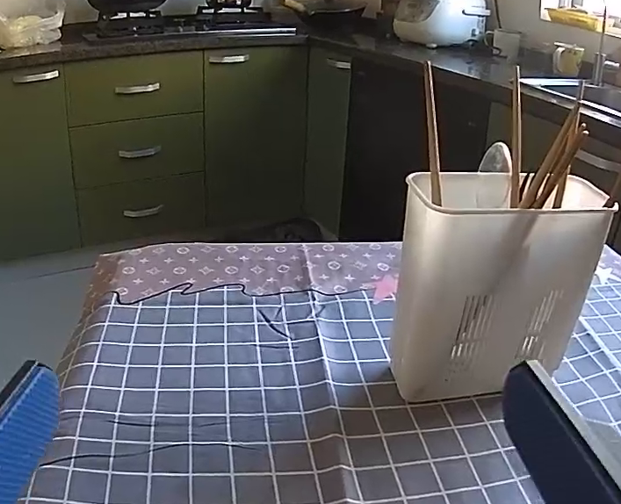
Range to the white spoon at (496, 166)?
Answer:
About 14.4 inches from the camera.
Is the white plastic utensil holder at (496, 293) further back in the scene than pixel (22, 430)? Write 1 for yes and 0 for no.
Answer:
1
distance camera pixel (56, 134)
Answer:
I'd estimate 61.2 inches.
how much farther is pixel (148, 101) compared to pixel (70, 490)
Answer:
My estimate is 53.7 inches.
camera to pixel (590, 10) distance pls
Answer:
57.0 inches.
Camera-to-pixel (526, 239) range?
Answer:
Looks like 12.5 inches.
Let me check the distance from the white spoon at (496, 166) to the white plastic utensil holder at (496, 293).
Answer:
Looks like 3.7 inches.
For this image, determine the depth of pixel (184, 466).
Answer:
Approximately 12.5 inches.
